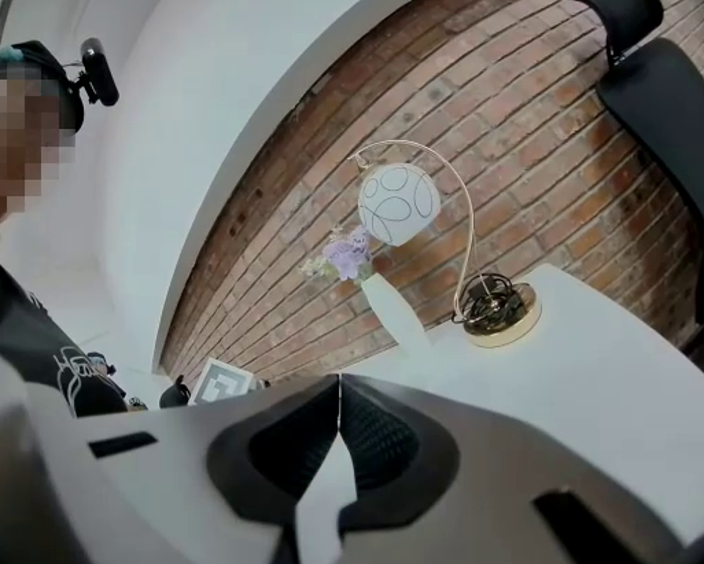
please estimate depth for pixel (497, 206)
Tell me briefly. I'd estimate 397 mm.
Between pixel (435, 106) and pixel (483, 290), how far is it? Tell me briefly. About 420 mm.
Give me the depth of pixel (165, 229). Tell me briefly. The depth is 624 mm.
How far off is pixel (435, 106) from whoever took this picture? Tell me briefly. 368 mm from the camera.
If I'm looking through this camera, how far away is pixel (371, 404)? Tell me briefly. The depth is 80 mm.
Find the difference in distance from the camera, pixel (391, 362) versus pixel (483, 290). Tell me briefly. 137 mm more distance.
What distance is pixel (412, 214) from the camera at? Tell me briefly. Around 278 mm.
